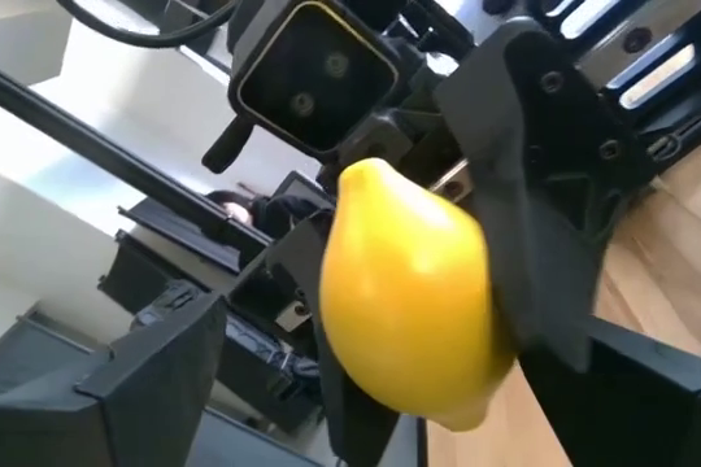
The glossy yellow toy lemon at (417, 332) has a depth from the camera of 0.08 meters.
